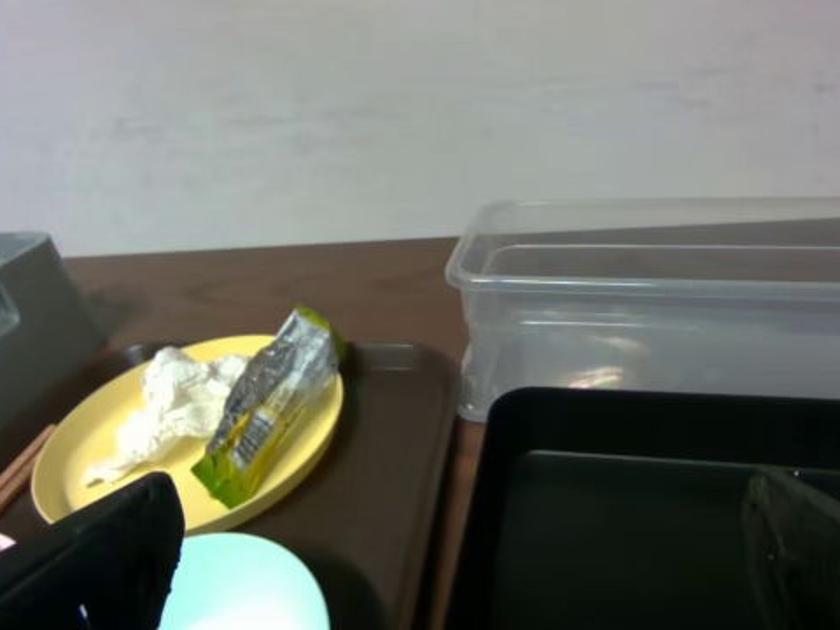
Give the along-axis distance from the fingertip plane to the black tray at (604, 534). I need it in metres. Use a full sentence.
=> Ignoring sideways offset, the black tray at (604, 534) is ahead of the fingertips along the gripper's axis by 0.138 metres.
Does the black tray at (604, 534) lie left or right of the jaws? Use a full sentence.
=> For alignment with the black tray at (604, 534), the direction of travel is right.
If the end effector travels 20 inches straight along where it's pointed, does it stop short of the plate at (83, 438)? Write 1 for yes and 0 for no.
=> 0
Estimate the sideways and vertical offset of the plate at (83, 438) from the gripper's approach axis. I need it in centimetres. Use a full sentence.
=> The sideways and vertical offset from the gripper's axis to the plate at (83, 438) is 23.6 centimetres left and 15.2 centimetres down.
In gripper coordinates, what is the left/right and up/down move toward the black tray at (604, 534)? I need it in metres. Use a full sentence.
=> The alignment correction needed for the black tray at (604, 534) in the end effector's frame is 0.076 metres right and 0.145 metres down.
